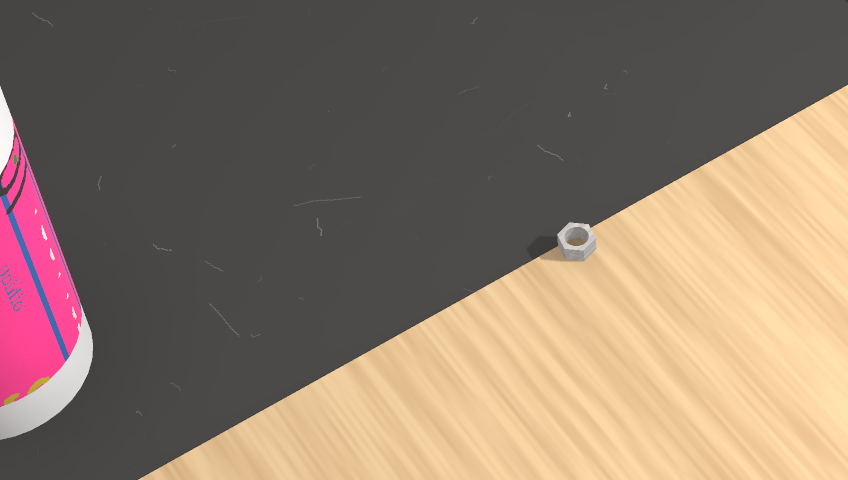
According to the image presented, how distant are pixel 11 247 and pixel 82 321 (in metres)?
0.059

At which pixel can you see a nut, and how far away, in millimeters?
(576, 233), 603 millimeters

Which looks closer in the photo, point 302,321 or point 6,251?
point 6,251

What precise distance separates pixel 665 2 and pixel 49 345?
0.225m

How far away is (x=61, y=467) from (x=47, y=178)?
10.5 cm

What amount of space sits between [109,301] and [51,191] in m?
0.048

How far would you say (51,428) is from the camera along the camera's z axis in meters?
0.582

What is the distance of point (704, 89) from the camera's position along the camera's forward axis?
0.637 m

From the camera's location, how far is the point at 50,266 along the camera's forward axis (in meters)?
0.556

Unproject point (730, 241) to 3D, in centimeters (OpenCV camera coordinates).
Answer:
(8.7, 0.0, 59.8)

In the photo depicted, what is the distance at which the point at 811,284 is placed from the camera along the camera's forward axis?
587 millimetres

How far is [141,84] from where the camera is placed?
66.0 cm

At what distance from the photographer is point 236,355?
59.2cm

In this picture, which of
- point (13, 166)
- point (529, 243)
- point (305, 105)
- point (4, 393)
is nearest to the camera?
point (13, 166)

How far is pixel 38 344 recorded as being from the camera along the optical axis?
1.844ft

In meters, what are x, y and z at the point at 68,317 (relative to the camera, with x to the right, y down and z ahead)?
(-0.097, 0.021, 0.573)

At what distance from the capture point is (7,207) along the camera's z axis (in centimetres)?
52.5
